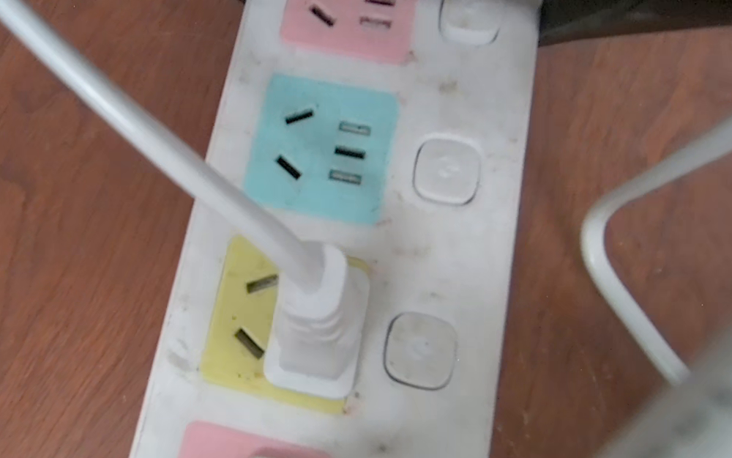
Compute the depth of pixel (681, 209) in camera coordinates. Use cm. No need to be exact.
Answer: around 16cm
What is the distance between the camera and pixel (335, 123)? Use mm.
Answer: around 125mm
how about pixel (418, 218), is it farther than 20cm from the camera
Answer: no
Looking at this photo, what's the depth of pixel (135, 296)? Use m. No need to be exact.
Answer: around 0.13m
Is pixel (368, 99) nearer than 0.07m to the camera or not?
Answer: no
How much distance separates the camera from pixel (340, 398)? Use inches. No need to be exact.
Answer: around 4in
